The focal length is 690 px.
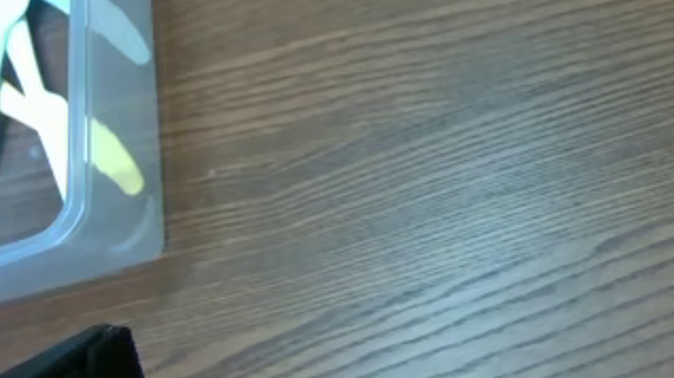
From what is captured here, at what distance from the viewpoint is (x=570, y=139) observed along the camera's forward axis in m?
0.361

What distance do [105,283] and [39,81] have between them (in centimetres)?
13.8

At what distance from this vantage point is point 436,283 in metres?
0.363

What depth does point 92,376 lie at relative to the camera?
94 millimetres

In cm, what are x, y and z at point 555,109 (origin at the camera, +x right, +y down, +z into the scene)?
(12.1, -4.4, 36.8)

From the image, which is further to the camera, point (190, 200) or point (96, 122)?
point (190, 200)

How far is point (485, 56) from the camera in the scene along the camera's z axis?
0.389 meters

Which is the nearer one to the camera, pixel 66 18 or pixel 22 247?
pixel 22 247

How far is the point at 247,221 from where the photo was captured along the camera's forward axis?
404 mm

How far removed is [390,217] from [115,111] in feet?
0.501

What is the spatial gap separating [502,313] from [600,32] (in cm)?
16.7

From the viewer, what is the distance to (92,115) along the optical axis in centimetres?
34.7

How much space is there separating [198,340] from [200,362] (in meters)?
0.011

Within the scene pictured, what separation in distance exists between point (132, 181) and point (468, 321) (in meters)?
0.190

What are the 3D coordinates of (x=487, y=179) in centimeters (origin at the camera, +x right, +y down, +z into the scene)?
(8.2, -0.5, 36.9)

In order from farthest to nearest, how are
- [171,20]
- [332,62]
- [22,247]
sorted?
1. [171,20]
2. [332,62]
3. [22,247]

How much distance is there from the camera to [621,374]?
0.325m

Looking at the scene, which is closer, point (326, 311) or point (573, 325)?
point (573, 325)

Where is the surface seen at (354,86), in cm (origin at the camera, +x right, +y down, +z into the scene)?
(1.1, -6.1, 40.8)

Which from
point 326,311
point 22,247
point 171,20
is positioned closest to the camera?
point 22,247

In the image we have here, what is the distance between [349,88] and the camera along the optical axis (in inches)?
16.07

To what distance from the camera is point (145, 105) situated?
16.66 inches

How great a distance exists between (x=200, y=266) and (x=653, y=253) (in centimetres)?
24.3
